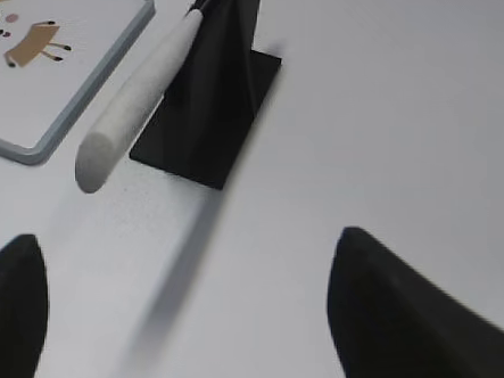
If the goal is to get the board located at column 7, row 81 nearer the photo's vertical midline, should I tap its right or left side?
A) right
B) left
B) left
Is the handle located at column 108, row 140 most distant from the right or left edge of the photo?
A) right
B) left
A) right
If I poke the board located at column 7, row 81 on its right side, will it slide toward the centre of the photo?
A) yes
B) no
B) no
